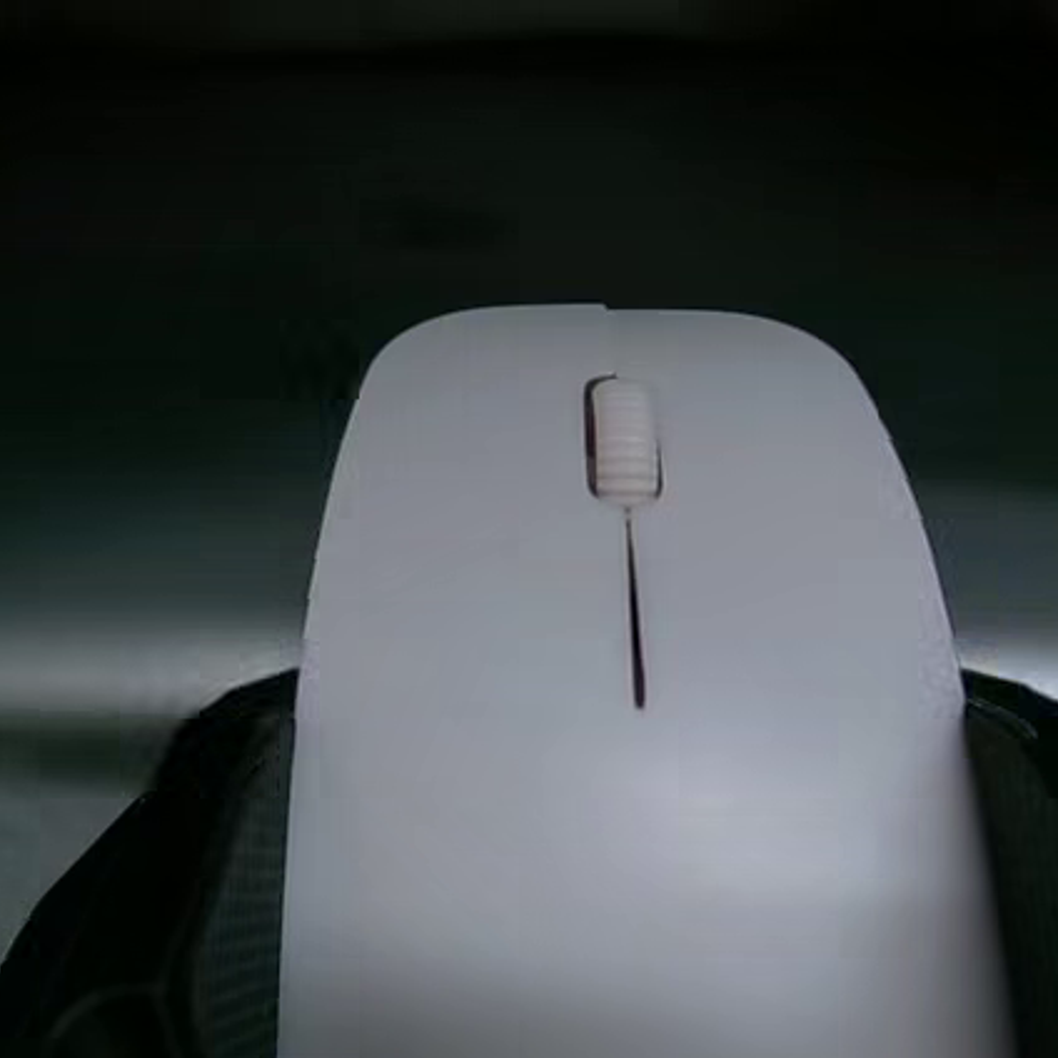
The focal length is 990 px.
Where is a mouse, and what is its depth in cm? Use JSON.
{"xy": [645, 924], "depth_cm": 7.5}
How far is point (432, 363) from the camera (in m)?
0.11
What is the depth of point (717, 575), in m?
0.09
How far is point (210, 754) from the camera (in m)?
0.08
